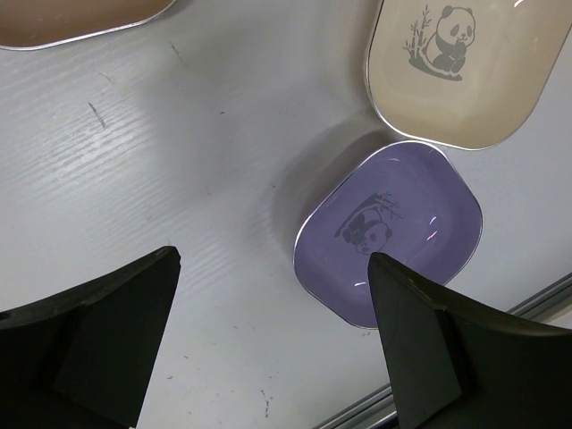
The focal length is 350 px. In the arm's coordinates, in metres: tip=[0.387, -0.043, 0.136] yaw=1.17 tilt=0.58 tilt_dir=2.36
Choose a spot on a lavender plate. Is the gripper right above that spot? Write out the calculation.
Lavender plate: pixel (404, 206)
Where the gripper would land: (240, 185)
Error right in the image ≈ 0.139 m
Error up in the image ≈ -0.027 m
Image right, in the arm's axes = (cos(yaw), sin(yaw)) = (cos(1.17), sin(1.17)) = (0.390, 0.921)
Image up, in the arm's axes = (-sin(yaw), cos(yaw)) = (-0.921, 0.390)
Move = error right × image right + error up × image up = 0.139 × (0.390, 0.921) + (-0.027) × (-0.921, 0.390) = (0.079, 0.117) m
Target = tip + move = (0.387, -0.043) + (0.079, 0.117) = (0.466, 0.074) m
Length of the move = √(0.079² + 0.117²) = 0.141 m
Lined up (within 0.02 m)? 0.141 ≥ 0.02, so no
